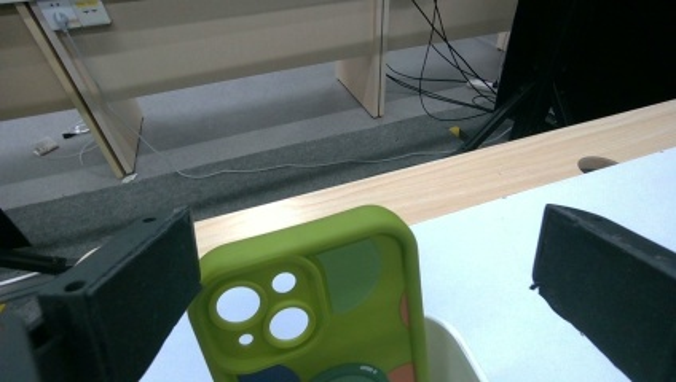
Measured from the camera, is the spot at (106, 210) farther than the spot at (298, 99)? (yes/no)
no

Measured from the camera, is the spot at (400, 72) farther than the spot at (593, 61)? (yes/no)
yes

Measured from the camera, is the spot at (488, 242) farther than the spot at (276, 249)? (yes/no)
yes

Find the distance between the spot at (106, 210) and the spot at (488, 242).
4.8 feet

